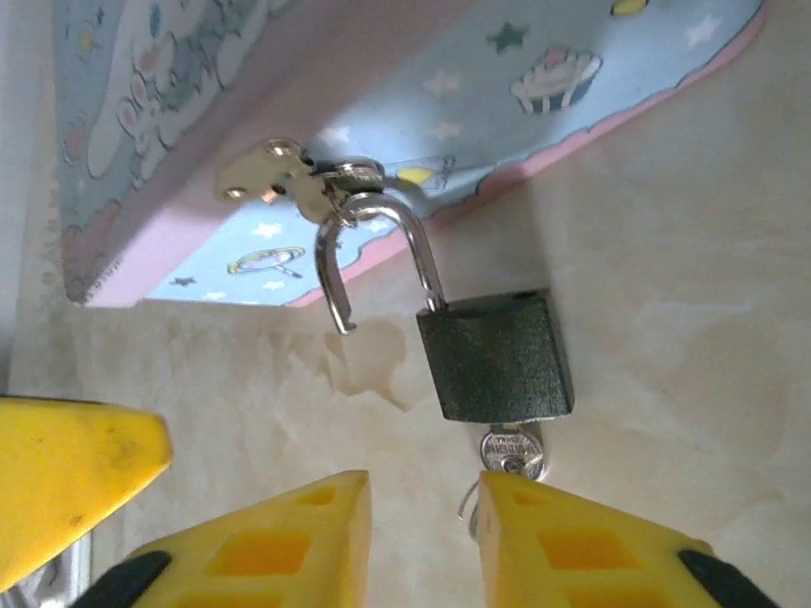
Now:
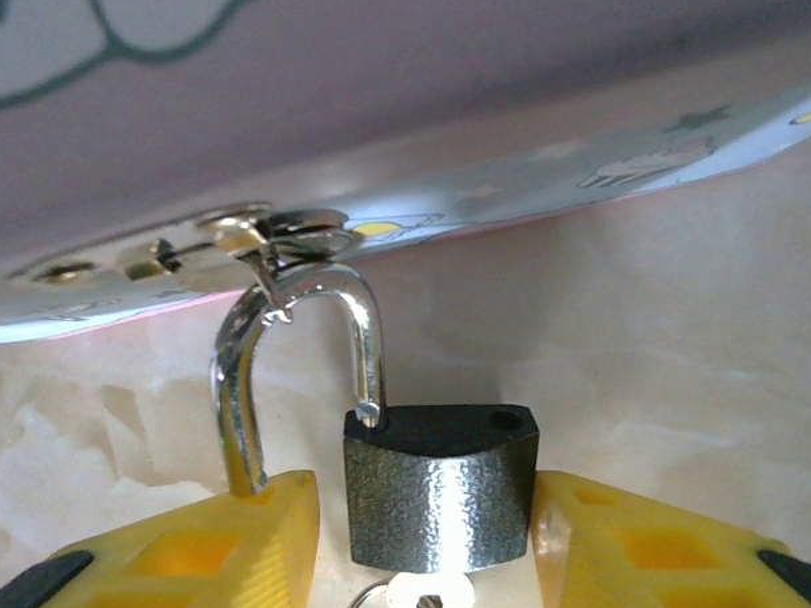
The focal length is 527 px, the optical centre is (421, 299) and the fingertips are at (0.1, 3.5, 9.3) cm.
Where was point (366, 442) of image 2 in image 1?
[427, 315]
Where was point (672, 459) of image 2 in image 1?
[695, 331]
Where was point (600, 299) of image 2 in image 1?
[617, 206]
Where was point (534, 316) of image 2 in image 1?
[569, 231]
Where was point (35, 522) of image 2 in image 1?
[297, 425]
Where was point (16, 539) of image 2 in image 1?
[290, 437]
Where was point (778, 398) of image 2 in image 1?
[788, 258]
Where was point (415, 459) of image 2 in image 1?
[455, 322]
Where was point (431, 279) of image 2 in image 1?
[499, 222]
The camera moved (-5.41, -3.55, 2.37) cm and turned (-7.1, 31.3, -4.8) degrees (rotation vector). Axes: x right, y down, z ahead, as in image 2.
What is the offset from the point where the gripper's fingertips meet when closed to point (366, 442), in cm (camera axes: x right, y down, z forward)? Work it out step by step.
Same point in image 1: (427, 315)
Lens distortion: small
Corrected for the turn = (427, 315) rotated by (7.1, -31.3, 4.8) degrees = (109, 232)
Shift in x = 109 − 366 = -257 px
Pixels from centre = 109 − 421 = -312 px
Depth = (focal length × move right − pixels from centre × move ahead) / shift = (527 × (-5.41) − (-312) × 2.37) / (-257) = (-2851.07 − (-739.44)) / (-257) = -2111.63 / (-257) = 8.2 cm
Right of the camera = (x − centre x) × depth / focal length = (366 − 421) × 8.2 / 527 = -0.9 cm
Down from the camera = (y − centre y) × depth / focal length = (442 − 299) × 8.2 / 527 = 2.2 cm
Offset = (right, down, depth) − fingertips = (-0.9, 2.2, 8.2) − (0.1, 3.5, 9.3) = (-1.0, -1.3, -1.1) cm
Between the fingers? maybe
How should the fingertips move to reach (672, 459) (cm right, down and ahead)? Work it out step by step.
Same point in image 1: (695, 331)
Lens distortion: small
Corrected for the turn = (695, 331) rotated by (7.1, -31.3, 4.8) degrees = (385, 273)
Shift in x = 385 − 672 = -287 px
Pixels from centre = 385 − 421 = -36 px
Depth = (focal length × move right − pixels from centre × move ahead) / shift = (527 × (-5.41) − (-36) × 2.37) / (-287) = (-2851.07 − (-85.32)) / (-287) = -2765.75 / (-287) = 9.6 cm
Right of the camera = (x − centre x) × depth / focal length = (672 − 421) × 9.6 / 527 = 4.6 cm
Down from the camera = (y − centre y) × depth / focal length = (459 − 299) × 9.6 / 527 = 2.9 cm
Offset = (right, down, depth) − fingertips = (4.6, 2.9, 9.6) − (0.1, 3.5, 9.3) = (4.5, -0.6, 0.3) cm
Between the fingers? maybe
